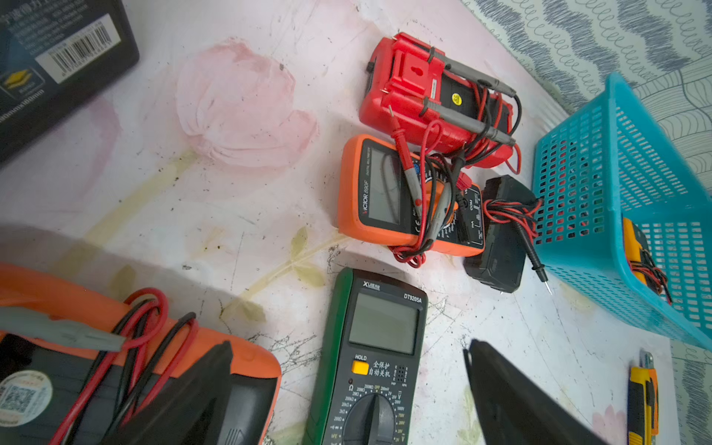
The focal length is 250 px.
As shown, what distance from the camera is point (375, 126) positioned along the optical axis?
0.846 ft

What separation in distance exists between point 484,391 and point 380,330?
0.404ft

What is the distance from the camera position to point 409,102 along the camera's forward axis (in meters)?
0.227

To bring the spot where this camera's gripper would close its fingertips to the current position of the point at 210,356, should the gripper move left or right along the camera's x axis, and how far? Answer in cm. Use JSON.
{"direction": "left", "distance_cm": 4.7}

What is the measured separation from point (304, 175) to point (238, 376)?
0.147 meters

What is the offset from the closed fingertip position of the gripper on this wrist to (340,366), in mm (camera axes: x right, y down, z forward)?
(-8, 53, 88)

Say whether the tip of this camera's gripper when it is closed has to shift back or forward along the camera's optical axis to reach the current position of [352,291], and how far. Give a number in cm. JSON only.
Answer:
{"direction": "forward", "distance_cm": 10.2}

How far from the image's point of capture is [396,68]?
0.231m

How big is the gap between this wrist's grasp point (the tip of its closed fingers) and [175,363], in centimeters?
9.3

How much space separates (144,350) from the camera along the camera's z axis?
0.400 feet

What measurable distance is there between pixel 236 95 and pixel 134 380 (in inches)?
7.55

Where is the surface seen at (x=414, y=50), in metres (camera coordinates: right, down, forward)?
(0.061, -0.150, 0.241)

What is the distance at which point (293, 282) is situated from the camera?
205mm

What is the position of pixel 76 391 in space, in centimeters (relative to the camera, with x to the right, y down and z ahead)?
(-12.5, 7.5, 11.3)

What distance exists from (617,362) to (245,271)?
1.914 ft

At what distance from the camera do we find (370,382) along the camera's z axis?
19.0cm

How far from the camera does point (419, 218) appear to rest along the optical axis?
214 mm

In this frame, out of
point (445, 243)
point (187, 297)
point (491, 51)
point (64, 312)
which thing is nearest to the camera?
point (64, 312)

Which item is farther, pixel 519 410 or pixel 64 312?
pixel 64 312

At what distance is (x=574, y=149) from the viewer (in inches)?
13.21

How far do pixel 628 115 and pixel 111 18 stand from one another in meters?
0.569

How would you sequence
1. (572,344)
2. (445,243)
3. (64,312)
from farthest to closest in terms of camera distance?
(572,344)
(445,243)
(64,312)

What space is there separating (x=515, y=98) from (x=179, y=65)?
12.72 inches

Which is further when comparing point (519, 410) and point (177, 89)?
point (177, 89)

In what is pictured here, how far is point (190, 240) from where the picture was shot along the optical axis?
0.178 meters

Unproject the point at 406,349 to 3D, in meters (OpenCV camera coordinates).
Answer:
(0.047, 0.105, 0.212)

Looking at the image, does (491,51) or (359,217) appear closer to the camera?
(359,217)
